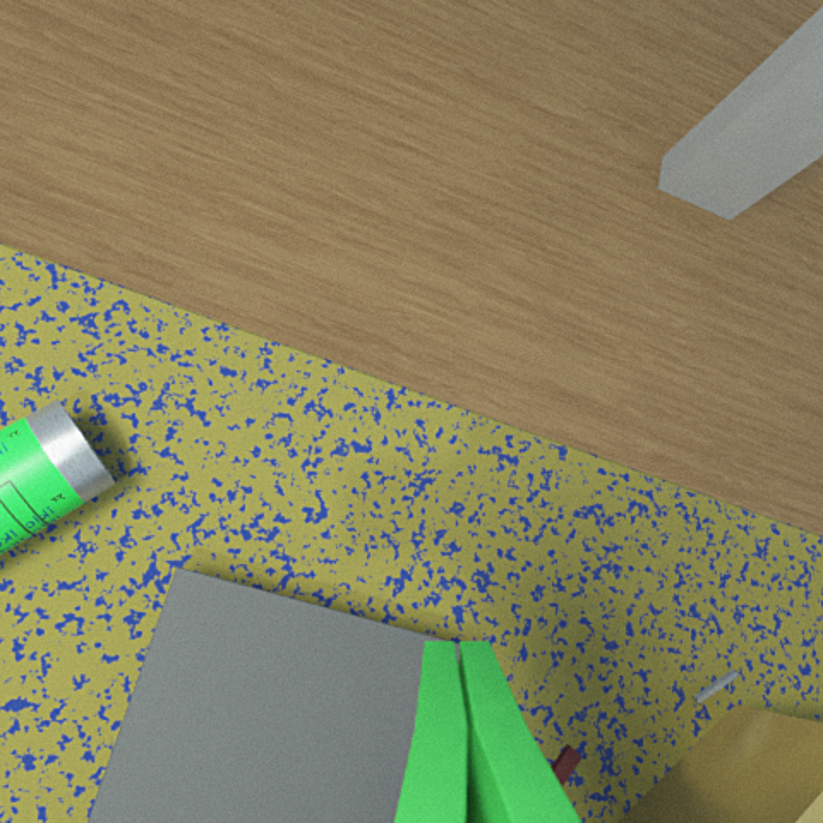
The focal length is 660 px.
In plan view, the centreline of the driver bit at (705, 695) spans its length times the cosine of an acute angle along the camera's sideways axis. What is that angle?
26 deg
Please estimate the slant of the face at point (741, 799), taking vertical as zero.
0 deg
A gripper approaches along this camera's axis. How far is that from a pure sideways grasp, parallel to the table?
67 deg
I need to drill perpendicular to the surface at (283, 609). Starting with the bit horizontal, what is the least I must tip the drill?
90 deg
